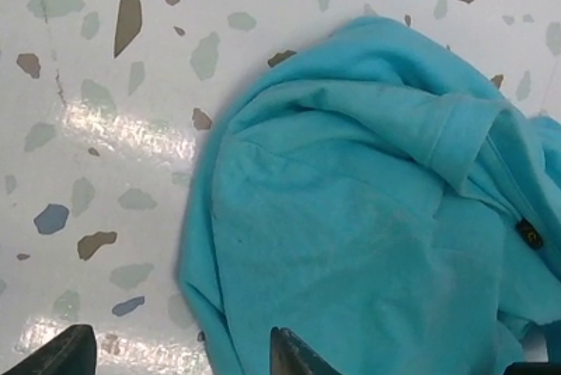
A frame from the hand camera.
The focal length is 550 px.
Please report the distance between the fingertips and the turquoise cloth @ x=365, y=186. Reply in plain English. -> The Euclidean distance from the gripper fingertips to the turquoise cloth @ x=365, y=186 is 12.9 cm.
